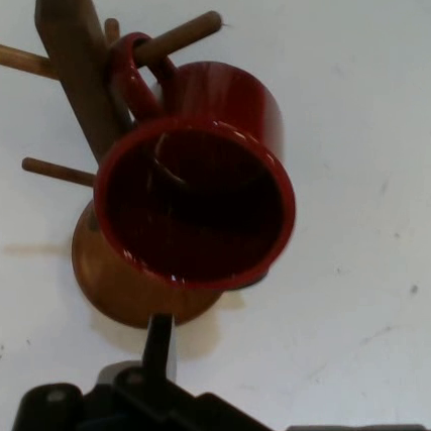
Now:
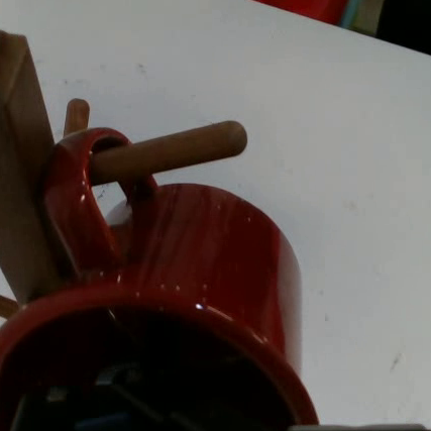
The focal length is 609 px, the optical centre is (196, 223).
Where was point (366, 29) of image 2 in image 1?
out of view
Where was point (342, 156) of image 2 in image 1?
[325, 33]
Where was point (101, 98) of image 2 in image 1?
[114, 19]
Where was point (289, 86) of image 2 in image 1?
out of view
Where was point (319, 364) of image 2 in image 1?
[323, 203]
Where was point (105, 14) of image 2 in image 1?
out of view
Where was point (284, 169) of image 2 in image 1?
[276, 53]
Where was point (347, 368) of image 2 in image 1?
[345, 202]
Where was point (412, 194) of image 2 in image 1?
[387, 55]
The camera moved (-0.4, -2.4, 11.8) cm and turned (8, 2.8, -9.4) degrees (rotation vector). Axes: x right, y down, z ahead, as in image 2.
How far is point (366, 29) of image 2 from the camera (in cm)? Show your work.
Match in image 1: out of view, so can't triangulate
Depth ≈ 89.2 cm
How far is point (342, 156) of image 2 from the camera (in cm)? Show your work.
Match in image 1: (325, 33)
Lens distortion: small
Without the rotation = (325, 33) rotated by (-8, -2.8, 9.4) degrees = (312, 144)
Shift in x = 312 − 342 = -30 px
Pixels from centre = 312 − 196 = 116 px
Depth = (focal length × move right − pixels from centre × move ahead) / shift = (609 × (-0.4) − 116 × 11.8) / (-30) = (-243.6 − 1368.8) / (-30) = -1612.4 / (-30) = 53.7 cm
